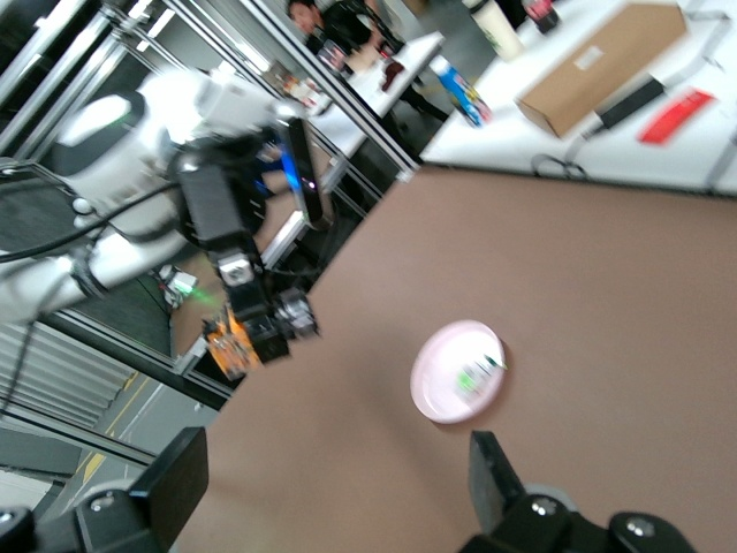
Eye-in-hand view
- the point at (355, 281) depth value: 48 in.
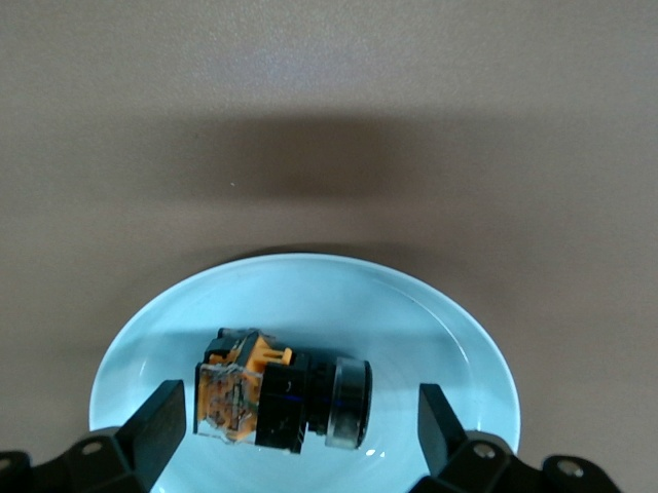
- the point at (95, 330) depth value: 7 in.
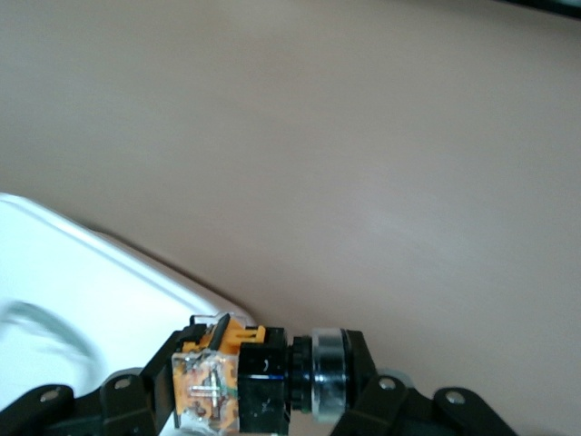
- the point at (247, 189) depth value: 18 in.
